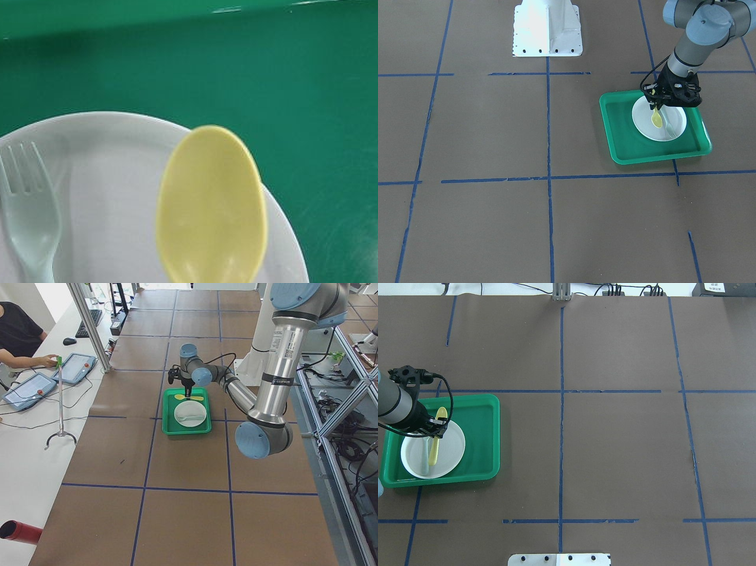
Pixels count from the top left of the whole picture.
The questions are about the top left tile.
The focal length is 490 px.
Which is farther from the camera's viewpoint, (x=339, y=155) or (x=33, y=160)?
(x=339, y=155)

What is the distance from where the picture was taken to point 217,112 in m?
0.243

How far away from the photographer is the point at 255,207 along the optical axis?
15.5cm

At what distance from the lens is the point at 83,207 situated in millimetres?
235

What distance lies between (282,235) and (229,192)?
0.266ft

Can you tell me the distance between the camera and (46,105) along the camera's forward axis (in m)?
0.237

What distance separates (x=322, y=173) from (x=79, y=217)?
4.75 inches

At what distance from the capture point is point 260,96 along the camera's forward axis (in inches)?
9.61

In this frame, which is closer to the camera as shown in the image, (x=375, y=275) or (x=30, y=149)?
(x=30, y=149)

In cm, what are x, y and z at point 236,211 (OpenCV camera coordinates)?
(1.5, 2.2, 15.4)

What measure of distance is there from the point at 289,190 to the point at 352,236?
0.130 ft

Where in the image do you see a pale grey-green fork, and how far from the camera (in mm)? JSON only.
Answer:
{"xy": [36, 245], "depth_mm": 227}

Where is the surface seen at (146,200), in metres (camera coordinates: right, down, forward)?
(-0.021, 0.028, 0.237)

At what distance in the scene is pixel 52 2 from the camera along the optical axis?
208 millimetres

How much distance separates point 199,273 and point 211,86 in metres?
0.114

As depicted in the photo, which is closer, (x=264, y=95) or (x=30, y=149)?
(x=30, y=149)

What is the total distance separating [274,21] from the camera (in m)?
0.242

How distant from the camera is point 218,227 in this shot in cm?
15.3
